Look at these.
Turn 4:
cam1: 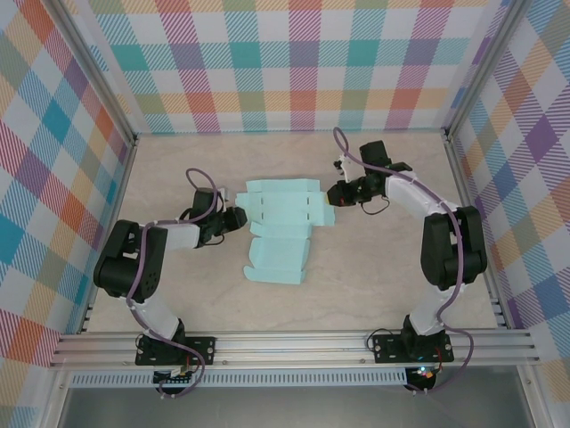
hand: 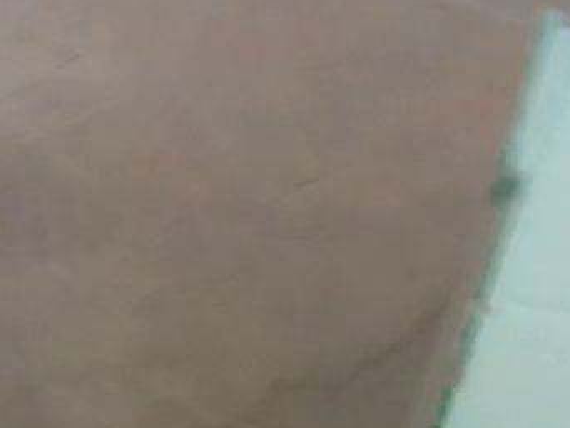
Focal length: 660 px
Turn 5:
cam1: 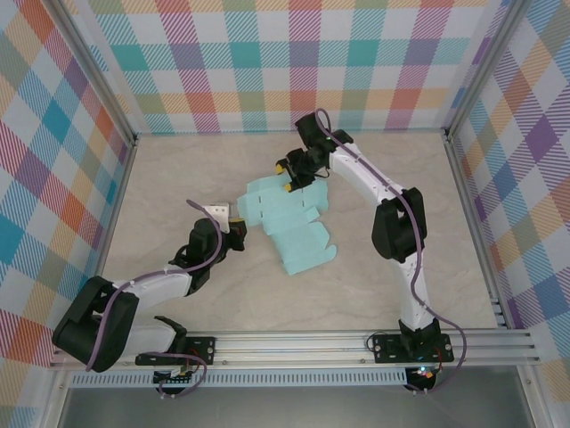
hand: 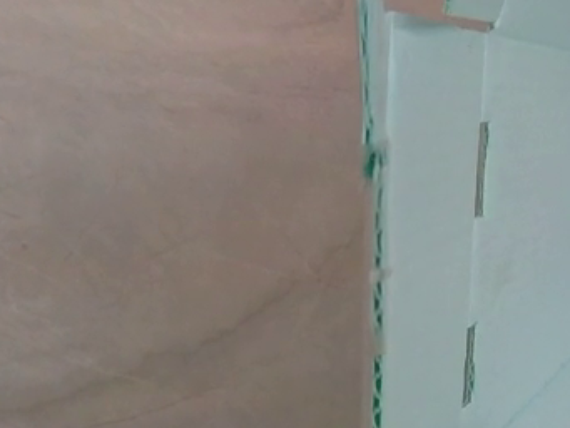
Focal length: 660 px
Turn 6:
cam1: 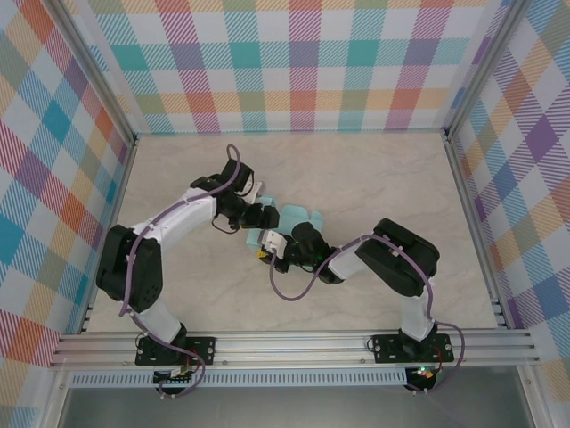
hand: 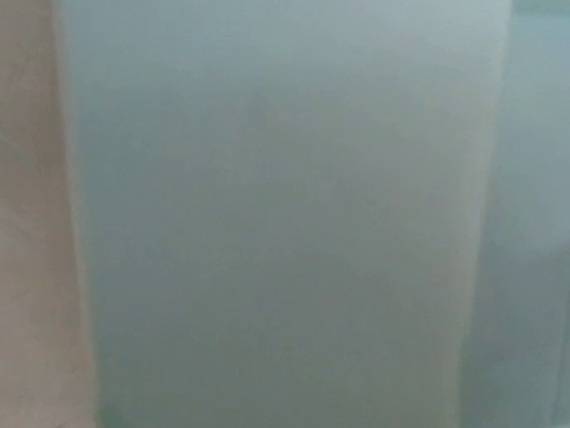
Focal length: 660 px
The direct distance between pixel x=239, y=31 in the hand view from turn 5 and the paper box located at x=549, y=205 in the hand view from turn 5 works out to 21.2cm.
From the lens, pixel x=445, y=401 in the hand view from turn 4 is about 13.2cm away.
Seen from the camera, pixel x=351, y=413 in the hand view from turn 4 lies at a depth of 12.2cm.
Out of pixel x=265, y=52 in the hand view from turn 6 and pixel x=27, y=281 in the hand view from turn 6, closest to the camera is pixel x=265, y=52 in the hand view from turn 6.
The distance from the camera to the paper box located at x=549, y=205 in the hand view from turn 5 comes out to 16.7cm.
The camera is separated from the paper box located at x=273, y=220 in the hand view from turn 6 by 7.5cm.
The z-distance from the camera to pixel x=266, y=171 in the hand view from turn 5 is 27.7cm.
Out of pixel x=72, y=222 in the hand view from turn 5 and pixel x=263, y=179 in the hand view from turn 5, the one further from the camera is pixel x=263, y=179 in the hand view from turn 5.
